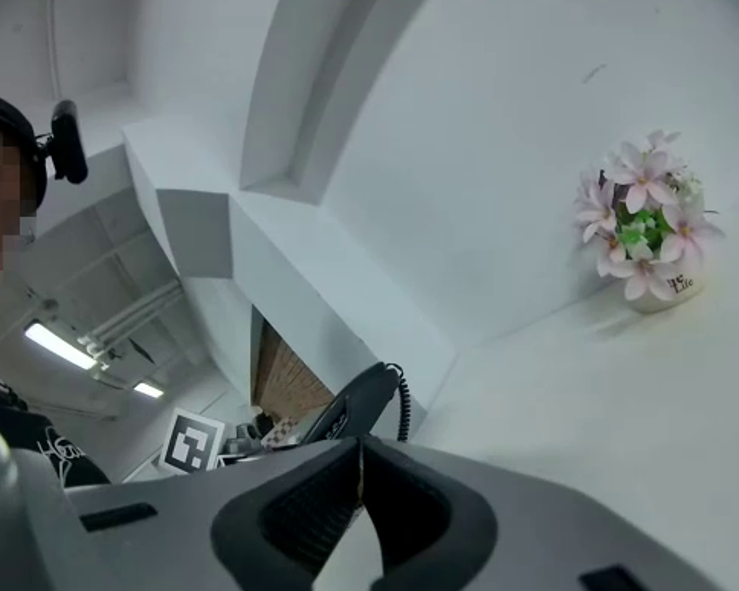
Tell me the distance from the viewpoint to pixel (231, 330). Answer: approximately 1617 mm
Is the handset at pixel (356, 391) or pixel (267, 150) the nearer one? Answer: the handset at pixel (356, 391)
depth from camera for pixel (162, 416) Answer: approximately 3555 mm
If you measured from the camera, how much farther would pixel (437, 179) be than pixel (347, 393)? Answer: approximately 186 mm
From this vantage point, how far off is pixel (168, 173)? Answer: approximately 471 mm
